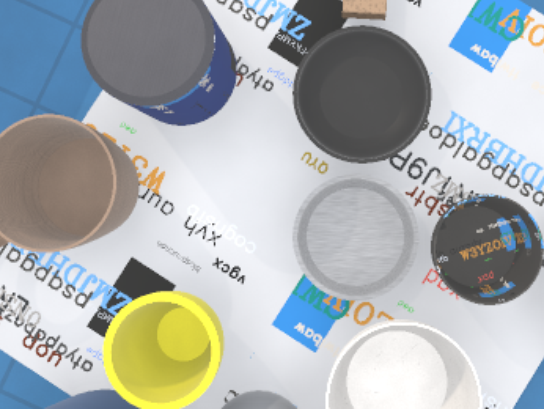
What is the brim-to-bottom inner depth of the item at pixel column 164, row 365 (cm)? 7.8
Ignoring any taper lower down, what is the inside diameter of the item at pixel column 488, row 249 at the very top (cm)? 5.8
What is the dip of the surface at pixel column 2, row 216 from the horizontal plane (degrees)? 88
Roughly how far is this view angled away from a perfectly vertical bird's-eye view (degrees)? 4
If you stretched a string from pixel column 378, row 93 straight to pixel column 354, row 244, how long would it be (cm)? 9.1
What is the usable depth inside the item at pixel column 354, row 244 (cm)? 1.1
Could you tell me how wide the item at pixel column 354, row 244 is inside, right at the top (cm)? 6.8
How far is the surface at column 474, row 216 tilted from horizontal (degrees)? 1
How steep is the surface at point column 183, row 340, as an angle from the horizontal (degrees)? 0
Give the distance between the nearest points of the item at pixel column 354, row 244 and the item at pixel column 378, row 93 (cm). 0.8
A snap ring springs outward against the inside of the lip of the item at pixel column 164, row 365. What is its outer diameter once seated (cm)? 5.2
